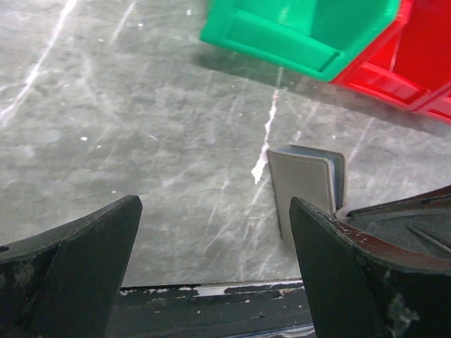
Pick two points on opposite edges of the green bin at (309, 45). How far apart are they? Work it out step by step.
Physical size ~ 12.5 cm
Edges: (202, 40), (372, 40)
Size in pixels = 372 - 202 = 170 px
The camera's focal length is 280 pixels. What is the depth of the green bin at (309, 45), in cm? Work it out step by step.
Depth = focal length * physical size / size in pixels = 280 * 12.5 / 170 = 20.6 cm
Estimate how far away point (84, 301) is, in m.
0.093
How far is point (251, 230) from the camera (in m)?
0.273
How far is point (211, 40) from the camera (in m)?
0.188
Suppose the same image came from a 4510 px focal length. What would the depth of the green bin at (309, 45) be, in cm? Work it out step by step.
Depth = focal length * physical size / size in pixels = 4510 * 12.5 / 170 = 331.6 cm
